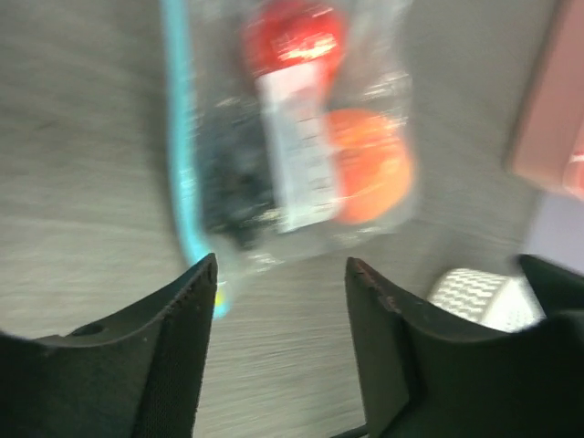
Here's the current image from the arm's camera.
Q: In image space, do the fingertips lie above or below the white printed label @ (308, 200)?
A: Below.
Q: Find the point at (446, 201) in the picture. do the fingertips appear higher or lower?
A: Lower.
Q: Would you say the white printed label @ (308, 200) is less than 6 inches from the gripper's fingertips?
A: Yes.
